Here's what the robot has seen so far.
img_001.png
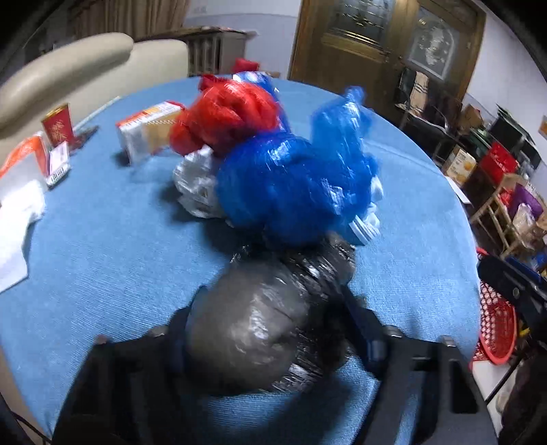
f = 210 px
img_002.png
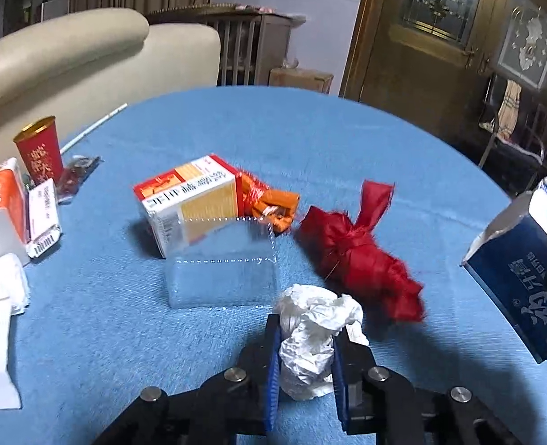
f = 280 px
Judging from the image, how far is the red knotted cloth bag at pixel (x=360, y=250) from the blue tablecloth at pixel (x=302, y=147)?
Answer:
approximately 227 mm
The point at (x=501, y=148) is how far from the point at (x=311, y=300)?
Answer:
approximately 2212 mm
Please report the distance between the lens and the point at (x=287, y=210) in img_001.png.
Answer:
approximately 96 mm
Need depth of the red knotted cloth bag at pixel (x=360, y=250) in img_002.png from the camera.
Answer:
approximately 187 mm
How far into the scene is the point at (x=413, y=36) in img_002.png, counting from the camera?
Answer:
approximately 1746 mm
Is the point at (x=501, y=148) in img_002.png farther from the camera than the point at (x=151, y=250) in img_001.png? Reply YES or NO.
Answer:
YES
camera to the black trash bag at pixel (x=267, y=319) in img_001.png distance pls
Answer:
approximately 77 mm
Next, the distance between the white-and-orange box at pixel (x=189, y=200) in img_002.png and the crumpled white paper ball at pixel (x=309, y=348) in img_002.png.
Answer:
approximately 142 mm
